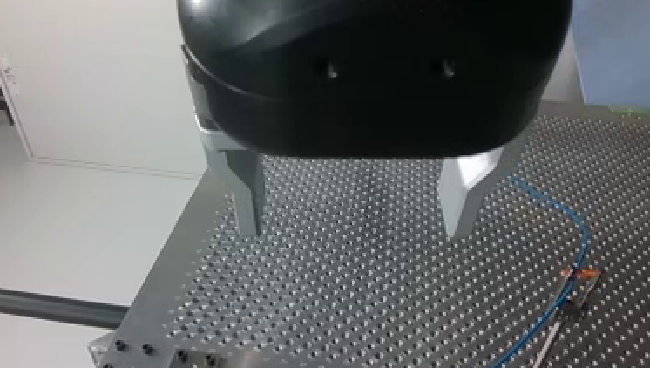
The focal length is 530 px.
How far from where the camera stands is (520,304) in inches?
25.08

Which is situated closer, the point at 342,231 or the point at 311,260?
the point at 311,260

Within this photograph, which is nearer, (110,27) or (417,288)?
(417,288)

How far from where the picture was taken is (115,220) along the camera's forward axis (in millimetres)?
1700

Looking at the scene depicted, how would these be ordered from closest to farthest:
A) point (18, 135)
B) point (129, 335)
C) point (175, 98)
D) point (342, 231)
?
point (129, 335) < point (342, 231) < point (175, 98) < point (18, 135)

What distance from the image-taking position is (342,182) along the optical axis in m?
0.82

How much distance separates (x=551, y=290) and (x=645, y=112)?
1.814 ft

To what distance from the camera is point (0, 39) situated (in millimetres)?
1657

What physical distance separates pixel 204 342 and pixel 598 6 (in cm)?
119.6

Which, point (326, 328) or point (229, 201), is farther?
point (229, 201)

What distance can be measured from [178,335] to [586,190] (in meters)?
0.63

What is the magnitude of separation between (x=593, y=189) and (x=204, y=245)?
589 mm

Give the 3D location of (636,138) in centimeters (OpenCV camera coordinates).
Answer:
(54.6, -7.9, 94.5)

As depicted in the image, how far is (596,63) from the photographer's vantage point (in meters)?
1.20

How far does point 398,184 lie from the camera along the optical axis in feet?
2.69

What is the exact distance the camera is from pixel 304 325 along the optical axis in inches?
23.65

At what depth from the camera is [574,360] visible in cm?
57.8

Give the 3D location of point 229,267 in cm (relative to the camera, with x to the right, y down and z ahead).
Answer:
(-12.2, 10.7, 66.9)

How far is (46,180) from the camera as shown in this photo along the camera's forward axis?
186.1 centimetres

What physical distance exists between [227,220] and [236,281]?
0.384 feet

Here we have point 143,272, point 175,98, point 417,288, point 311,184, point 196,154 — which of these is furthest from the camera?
point 196,154

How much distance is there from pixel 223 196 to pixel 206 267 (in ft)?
0.48

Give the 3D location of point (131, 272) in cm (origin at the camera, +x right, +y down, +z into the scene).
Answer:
(-56.0, 25.7, 151.8)
